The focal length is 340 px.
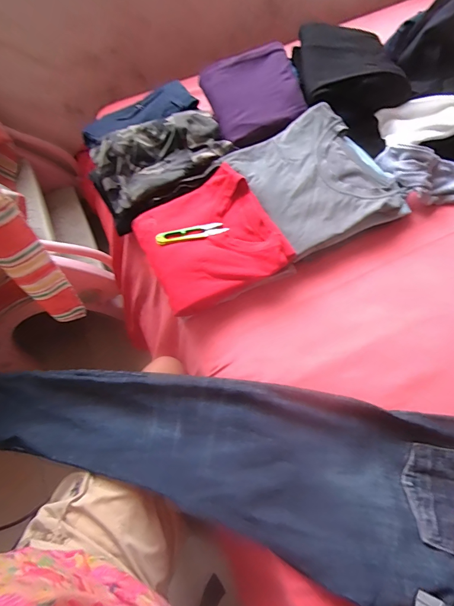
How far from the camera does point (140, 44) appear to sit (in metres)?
0.933

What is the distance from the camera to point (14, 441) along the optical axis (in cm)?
56.6

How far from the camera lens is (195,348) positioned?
0.614 metres

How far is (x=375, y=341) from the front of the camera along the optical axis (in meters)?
0.548

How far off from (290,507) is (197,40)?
1.184 m

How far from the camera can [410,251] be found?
0.614m

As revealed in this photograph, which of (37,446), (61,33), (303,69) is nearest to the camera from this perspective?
(37,446)

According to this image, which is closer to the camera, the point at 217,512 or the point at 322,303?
the point at 217,512

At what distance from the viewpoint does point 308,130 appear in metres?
0.675

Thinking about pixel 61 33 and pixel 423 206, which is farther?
pixel 61 33

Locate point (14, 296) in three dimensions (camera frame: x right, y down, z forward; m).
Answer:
(-0.477, -0.015, 0.773)

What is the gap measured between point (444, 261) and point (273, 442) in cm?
42.9

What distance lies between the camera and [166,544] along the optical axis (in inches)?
20.87

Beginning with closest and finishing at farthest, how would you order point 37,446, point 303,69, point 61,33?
1. point 37,446
2. point 303,69
3. point 61,33

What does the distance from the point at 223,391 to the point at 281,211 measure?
322 millimetres

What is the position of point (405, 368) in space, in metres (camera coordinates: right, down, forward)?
(0.271, 0.100, 0.524)

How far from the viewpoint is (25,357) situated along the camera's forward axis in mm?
975

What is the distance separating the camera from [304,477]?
458 mm

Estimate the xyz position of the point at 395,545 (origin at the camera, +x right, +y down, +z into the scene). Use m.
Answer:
(0.201, 0.289, 0.410)

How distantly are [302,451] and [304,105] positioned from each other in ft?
2.105

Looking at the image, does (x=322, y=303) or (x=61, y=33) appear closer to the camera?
(x=322, y=303)

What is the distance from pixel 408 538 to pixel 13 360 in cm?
98.7

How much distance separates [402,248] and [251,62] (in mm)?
500
